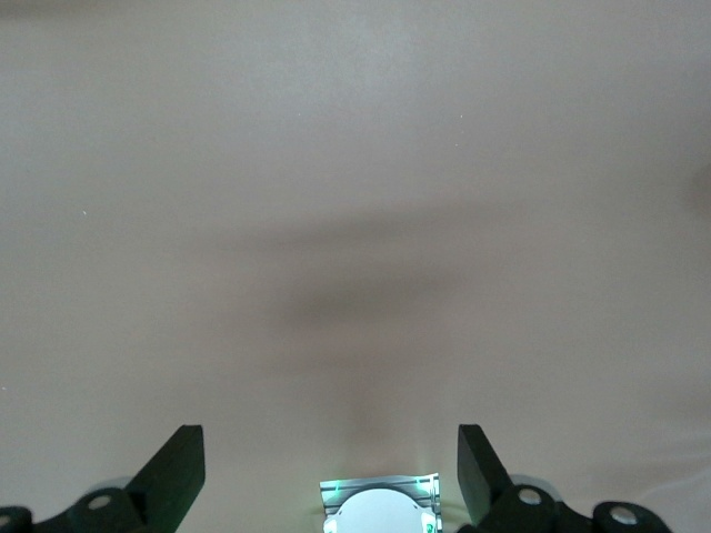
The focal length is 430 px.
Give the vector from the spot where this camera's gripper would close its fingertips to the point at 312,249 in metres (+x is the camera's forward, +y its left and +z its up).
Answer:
(0.409, 0.051, 0.091)

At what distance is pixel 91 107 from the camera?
514 millimetres

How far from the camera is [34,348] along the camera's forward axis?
621mm

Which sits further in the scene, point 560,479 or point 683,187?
point 560,479

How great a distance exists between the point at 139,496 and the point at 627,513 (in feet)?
0.390

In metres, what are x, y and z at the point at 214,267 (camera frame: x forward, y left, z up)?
(0.581, 0.194, 0.006)

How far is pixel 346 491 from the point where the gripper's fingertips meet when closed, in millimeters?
625

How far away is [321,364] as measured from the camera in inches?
24.82

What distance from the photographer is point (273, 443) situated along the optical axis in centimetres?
67.8

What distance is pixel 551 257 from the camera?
577 mm

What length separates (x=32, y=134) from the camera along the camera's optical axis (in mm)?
525

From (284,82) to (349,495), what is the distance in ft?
2.087

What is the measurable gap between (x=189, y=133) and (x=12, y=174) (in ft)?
0.773

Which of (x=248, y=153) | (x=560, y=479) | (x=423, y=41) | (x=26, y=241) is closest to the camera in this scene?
(x=423, y=41)

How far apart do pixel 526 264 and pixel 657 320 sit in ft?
0.708

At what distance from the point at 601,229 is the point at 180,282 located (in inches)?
22.43

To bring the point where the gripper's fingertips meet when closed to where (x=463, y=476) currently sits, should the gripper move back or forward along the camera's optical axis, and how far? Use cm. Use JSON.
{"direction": "back", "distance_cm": 2.4}

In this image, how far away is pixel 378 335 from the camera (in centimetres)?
61.5

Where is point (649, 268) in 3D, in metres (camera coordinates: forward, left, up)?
(0.582, -0.396, 0.004)

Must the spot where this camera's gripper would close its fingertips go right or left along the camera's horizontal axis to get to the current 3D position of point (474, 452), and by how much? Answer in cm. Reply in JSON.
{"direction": "right", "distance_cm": 4.5}

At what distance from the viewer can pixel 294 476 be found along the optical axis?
2.298ft

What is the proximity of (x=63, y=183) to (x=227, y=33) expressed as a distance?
28.2 cm

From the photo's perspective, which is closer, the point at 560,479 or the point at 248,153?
the point at 248,153

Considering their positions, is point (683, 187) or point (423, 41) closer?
point (423, 41)

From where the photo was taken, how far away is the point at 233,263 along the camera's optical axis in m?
0.580

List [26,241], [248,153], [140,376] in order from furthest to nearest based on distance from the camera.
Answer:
1. [140,376]
2. [26,241]
3. [248,153]

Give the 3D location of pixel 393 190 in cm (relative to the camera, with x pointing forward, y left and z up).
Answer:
(54.8, -4.4, 10.3)
